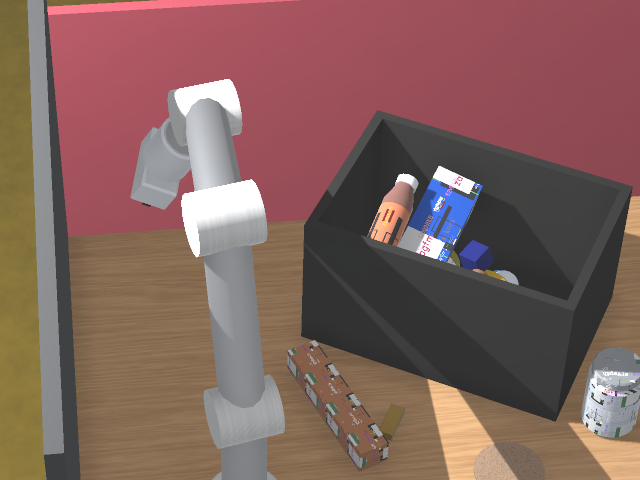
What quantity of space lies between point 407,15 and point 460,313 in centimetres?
56.8

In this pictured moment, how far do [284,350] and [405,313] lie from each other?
0.663 ft

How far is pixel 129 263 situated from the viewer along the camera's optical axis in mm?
2877

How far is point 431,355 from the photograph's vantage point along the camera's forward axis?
8.844 feet

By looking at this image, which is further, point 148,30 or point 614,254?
point 148,30

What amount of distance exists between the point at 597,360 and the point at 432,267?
10.10 inches

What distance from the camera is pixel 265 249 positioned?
2.905 m

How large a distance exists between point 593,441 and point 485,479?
0.167 metres

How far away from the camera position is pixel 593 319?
2.731 m

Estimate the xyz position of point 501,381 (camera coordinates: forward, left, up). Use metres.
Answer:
(2.672, -0.247, -0.193)

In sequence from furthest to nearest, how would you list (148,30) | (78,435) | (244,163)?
(244,163), (148,30), (78,435)

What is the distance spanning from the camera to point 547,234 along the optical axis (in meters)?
2.804

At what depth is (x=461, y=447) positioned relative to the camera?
8.676ft

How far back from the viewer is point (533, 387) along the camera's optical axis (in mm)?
2654

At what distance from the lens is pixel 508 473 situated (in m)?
2.609

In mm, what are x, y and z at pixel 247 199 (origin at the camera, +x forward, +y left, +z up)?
(2263, 84, 47)
